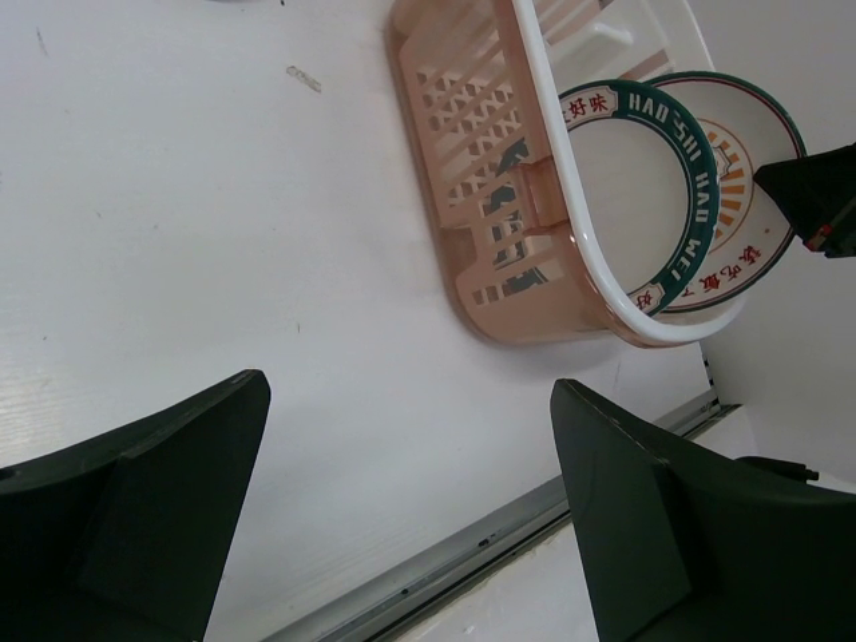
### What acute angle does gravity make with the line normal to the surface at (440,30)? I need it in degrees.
77

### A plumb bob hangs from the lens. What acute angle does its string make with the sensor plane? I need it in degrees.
49

